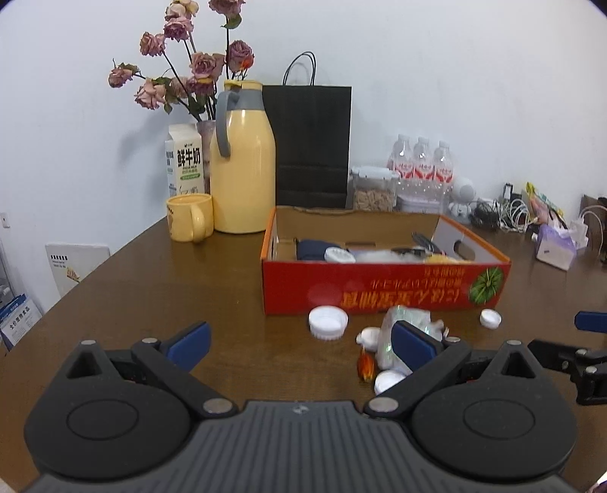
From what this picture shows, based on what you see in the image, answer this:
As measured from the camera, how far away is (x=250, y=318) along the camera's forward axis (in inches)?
12.30

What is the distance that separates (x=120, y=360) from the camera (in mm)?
79

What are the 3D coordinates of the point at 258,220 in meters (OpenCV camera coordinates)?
(-0.088, -0.068, 0.567)

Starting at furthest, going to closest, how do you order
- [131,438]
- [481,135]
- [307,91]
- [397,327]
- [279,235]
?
[481,135] → [307,91] → [279,235] → [397,327] → [131,438]

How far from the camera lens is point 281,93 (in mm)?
594

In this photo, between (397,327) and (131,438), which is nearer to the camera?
(131,438)

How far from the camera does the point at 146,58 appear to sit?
0.617 metres

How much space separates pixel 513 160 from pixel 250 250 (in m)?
0.877

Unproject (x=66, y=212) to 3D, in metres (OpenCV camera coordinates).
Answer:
(-0.923, -0.159, 0.815)

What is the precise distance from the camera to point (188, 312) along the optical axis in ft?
1.035

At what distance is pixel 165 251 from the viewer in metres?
0.474

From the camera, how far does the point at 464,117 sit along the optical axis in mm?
675

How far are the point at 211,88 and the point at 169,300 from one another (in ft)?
1.500

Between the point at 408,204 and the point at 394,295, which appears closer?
the point at 394,295

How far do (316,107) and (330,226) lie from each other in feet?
0.994

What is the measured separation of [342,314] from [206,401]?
0.248 metres

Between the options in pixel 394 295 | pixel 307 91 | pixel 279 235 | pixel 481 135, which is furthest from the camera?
pixel 481 135

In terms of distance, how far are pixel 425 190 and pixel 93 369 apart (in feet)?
2.615

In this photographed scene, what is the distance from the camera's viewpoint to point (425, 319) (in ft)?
0.741

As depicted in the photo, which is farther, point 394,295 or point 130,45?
point 130,45

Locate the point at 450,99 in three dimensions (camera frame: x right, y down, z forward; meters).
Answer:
(0.436, -0.452, 0.657)

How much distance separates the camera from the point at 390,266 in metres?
0.292

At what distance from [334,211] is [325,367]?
1.044ft
